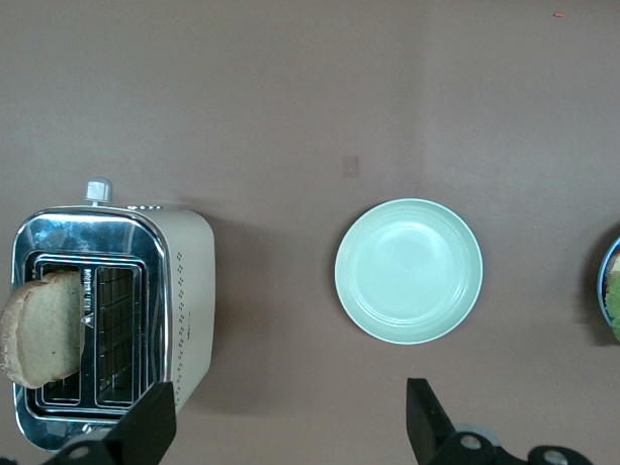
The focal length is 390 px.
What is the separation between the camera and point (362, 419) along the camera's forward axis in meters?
0.563

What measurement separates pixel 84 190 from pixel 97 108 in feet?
0.375

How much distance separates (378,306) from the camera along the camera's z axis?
543mm

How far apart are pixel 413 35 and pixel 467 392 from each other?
0.507m

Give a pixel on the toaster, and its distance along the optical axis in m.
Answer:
(178, 297), 0.400 m

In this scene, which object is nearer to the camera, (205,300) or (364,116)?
(205,300)

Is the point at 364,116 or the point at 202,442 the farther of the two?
the point at 202,442

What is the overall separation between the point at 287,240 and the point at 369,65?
0.263 metres

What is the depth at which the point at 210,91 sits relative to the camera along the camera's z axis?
1.766 ft

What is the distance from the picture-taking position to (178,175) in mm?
547

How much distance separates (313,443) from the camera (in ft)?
1.861

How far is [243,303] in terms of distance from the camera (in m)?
0.556

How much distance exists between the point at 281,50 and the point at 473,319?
1.510 ft

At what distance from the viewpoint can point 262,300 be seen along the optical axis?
55.5 cm

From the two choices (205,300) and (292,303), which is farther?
(292,303)

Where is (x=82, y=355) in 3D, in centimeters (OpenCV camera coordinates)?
(-22.1, 12.0, 38.0)

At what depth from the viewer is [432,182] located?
0.539 metres

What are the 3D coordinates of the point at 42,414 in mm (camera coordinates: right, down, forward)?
(-263, 180, 385)
